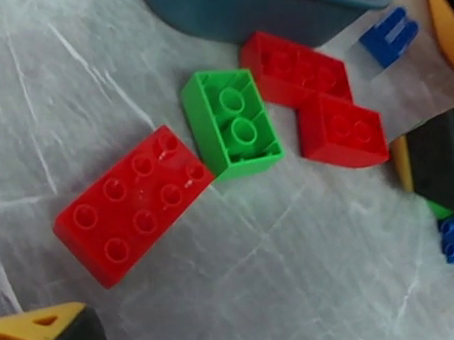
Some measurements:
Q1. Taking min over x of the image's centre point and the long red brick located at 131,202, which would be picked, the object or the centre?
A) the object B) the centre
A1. A)

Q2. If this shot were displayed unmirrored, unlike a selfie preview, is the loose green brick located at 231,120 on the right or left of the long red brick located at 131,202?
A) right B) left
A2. A)

